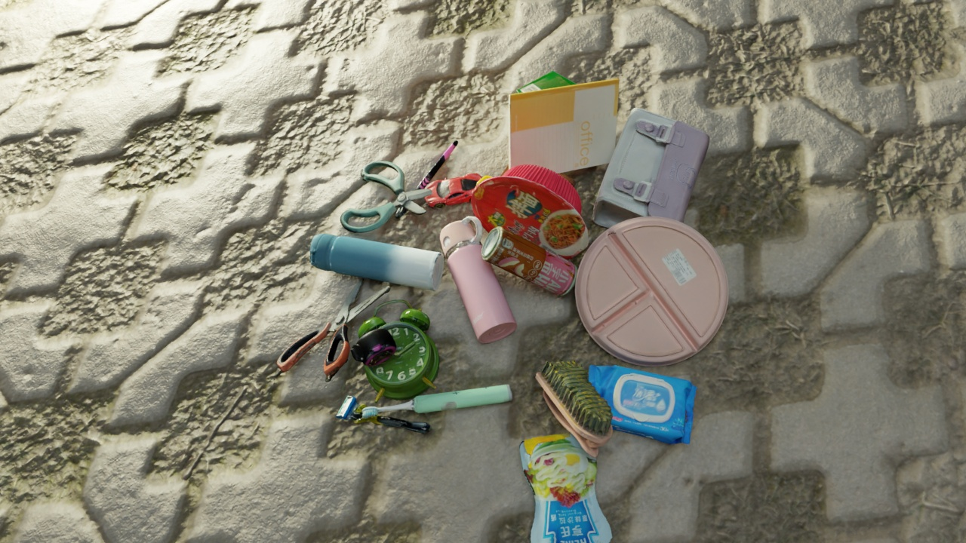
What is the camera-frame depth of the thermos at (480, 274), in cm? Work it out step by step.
Edge pixels: (456, 221), (496, 341)
Physical size across the view ≈ 20.0 cm
Apparent size = √((496 - 456)² + (341 - 221)²) = 126 px
Focal length ≈ 690 px
Depth = focal length × physical size / apparent size = 690 × 20.0 / 126 = 109.5 cm
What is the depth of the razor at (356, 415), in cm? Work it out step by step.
Edge pixels: (340, 406), (430, 429)
Physical size across the view ≈ 13.9 cm
Apparent size = √((430 - 340)² + (429 - 406)²) = 93 px
Depth = focal length × physical size / apparent size = 690 × 13.9 / 93 = 103.1 cm
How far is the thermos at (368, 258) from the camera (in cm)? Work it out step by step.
Edge pixels: (309, 250), (442, 273)
Physical size across the view ≈ 22.1 cm
Apparent size = √((442 - 309)² + (273 - 250)²) = 135 px
Depth = focal length × physical size / apparent size = 690 × 22.1 / 135 = 113.0 cm
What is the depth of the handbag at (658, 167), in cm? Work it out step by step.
Edge pixels: (645, 109), (603, 227)
Physical size across the view ≈ 20.6 cm
Apparent size = √((645 - 603)² + (227 - 109)²) = 125 px
Depth = focal length × physical size / apparent size = 690 × 20.6 / 125 = 113.7 cm
